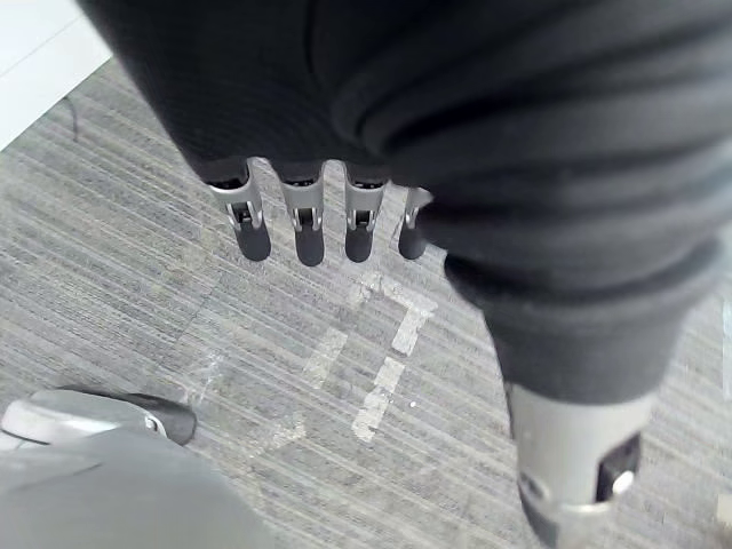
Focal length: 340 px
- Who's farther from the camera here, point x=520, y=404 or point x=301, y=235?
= point x=301, y=235
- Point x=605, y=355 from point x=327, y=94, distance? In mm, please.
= 69
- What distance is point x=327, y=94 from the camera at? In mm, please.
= 60
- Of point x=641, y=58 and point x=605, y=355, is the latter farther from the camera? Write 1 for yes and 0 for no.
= 1
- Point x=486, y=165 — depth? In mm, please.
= 54
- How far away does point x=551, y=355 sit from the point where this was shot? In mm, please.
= 70
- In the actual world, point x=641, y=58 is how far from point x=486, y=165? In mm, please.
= 21
